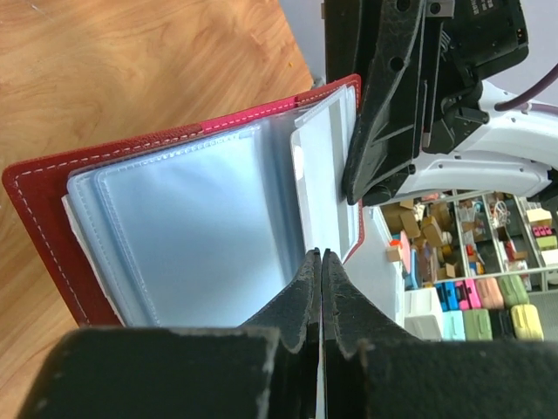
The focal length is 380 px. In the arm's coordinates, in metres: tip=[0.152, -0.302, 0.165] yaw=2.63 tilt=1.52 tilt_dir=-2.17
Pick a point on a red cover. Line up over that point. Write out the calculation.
Red cover: pixel (37, 209)
Spot straight below the gripper: (280, 266)
Gap right in the image ≈ -0.082 m
Gap up in the image ≈ -0.016 m, after correcting for the viewing angle (in raw pixels, the point is above the landing spot)
Image right, in the arm's axes = (cos(yaw), sin(yaw)) = (cos(2.63), sin(2.63)) = (-0.872, 0.490)
Image up, in the arm's axes = (-sin(yaw), cos(yaw)) = (-0.490, -0.872)
Move = gap right × image right + gap up × image up = -0.082 × (-0.872, 0.490) + (-0.016) × (-0.490, -0.872) = (0.079, -0.026) m
New position = tip + move = (0.152, -0.302) + (0.079, -0.026) = (0.231, -0.328) m
Length of the move = √(0.079² + (-0.026)²) = 0.083 m
Lined up before moving (within 0.02 m)? 0.083 ≥ 0.02, so no
